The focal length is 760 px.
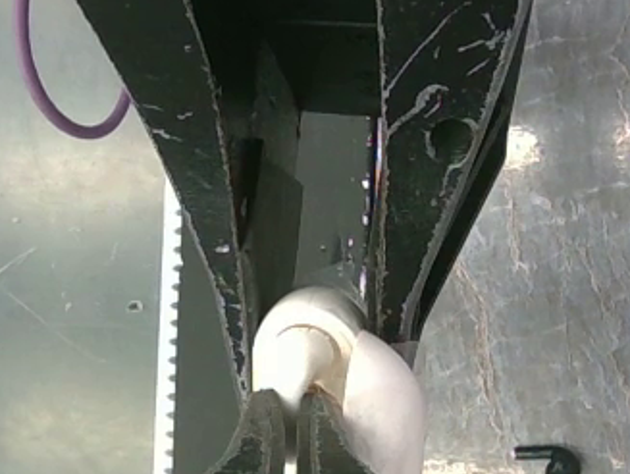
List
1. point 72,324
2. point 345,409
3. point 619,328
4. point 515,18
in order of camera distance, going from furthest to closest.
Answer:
1. point 72,324
2. point 619,328
3. point 345,409
4. point 515,18

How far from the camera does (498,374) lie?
0.366 m

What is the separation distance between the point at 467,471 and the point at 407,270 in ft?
0.832

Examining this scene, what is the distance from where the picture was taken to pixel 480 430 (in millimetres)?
366

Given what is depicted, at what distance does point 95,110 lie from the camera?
1.573 ft

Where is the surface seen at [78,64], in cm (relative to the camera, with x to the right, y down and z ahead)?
(-15.1, -10.9, 48.8)

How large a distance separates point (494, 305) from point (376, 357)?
0.242m

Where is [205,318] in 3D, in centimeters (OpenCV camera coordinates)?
(-6.3, 4.8, 43.2)

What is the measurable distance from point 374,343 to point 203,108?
0.054 meters

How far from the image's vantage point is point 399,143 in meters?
0.130

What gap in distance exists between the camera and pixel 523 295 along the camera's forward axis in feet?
1.200

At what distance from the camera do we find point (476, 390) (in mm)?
369

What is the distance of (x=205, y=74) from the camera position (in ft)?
0.423

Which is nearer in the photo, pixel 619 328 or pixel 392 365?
pixel 392 365

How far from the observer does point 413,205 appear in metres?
0.137

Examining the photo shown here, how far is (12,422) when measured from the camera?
1.583 feet

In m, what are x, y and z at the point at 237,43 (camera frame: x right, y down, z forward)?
(-0.014, -0.035, 0.142)

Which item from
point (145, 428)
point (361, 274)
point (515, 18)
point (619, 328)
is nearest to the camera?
point (515, 18)

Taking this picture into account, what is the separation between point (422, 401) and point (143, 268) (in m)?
0.332

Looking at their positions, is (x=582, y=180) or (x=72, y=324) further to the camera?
(x=72, y=324)

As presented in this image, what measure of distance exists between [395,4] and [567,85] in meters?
0.285

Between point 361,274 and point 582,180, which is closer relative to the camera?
point 582,180

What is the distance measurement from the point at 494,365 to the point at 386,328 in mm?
231
